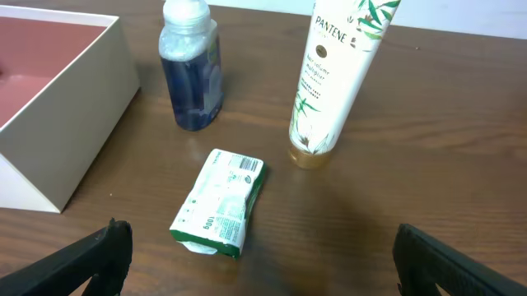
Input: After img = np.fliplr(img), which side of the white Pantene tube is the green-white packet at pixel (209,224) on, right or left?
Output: Right
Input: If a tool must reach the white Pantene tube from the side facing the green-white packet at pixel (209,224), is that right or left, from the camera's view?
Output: Left
